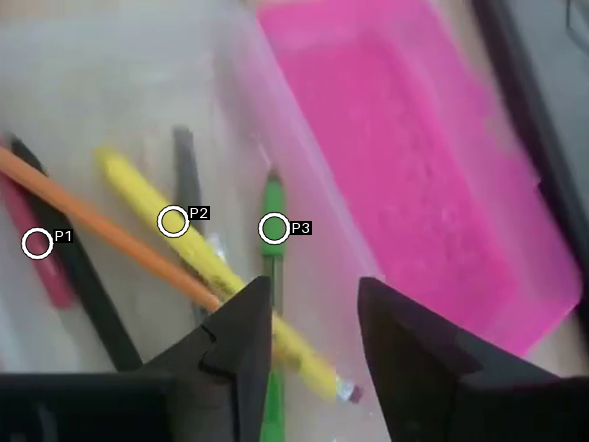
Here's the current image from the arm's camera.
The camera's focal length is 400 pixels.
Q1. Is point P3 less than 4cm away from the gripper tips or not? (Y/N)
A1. N

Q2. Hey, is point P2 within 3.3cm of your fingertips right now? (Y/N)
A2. N

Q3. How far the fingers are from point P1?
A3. Approx. 11.2cm

